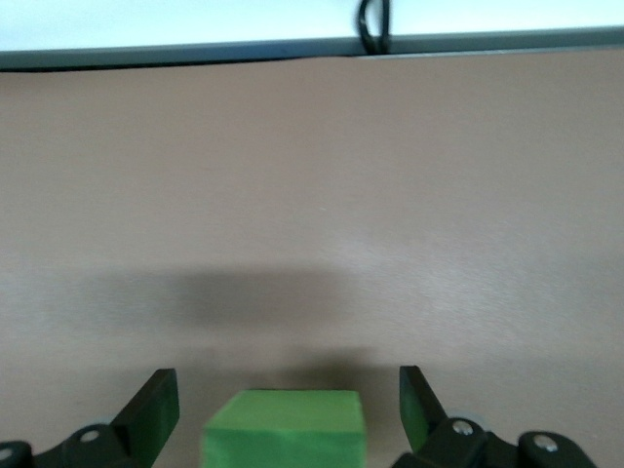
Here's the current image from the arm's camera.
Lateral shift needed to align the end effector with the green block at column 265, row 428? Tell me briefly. 0.7 centimeters to the left, roughly.
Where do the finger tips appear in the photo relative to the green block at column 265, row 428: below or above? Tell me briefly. The finger tips appear above the green block at column 265, row 428 in the photo.
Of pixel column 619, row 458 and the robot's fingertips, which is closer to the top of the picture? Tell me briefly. The robot's fingertips are nearer the top of the picture than pixel column 619, row 458.
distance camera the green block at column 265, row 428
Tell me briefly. Depth: 13.6 centimeters.
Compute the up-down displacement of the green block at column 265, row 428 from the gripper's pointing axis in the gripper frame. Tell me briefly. 0.7 centimeters down.
